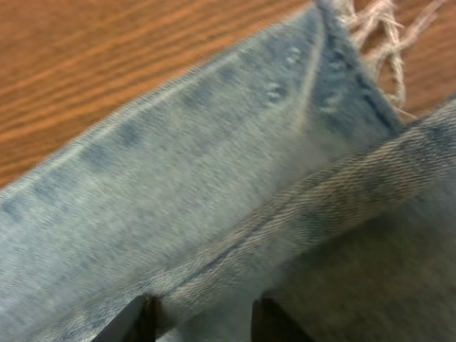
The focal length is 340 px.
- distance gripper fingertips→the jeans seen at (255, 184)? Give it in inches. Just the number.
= 1.8
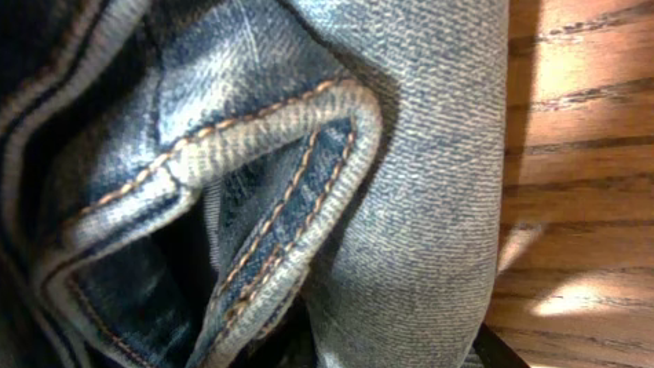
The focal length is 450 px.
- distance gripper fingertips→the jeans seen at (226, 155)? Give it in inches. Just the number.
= 2.2
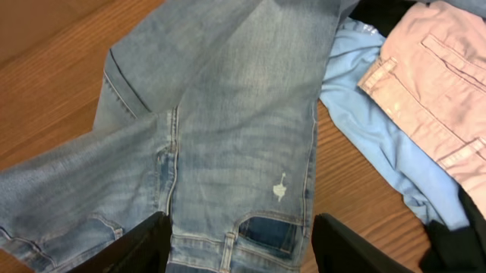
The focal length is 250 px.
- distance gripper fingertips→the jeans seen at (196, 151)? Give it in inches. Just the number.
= 11.7
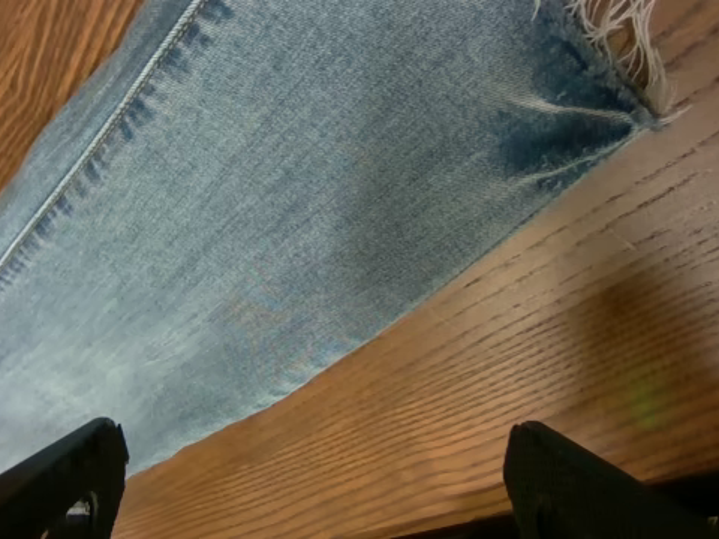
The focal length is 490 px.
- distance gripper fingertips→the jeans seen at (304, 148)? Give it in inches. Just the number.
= 4.2
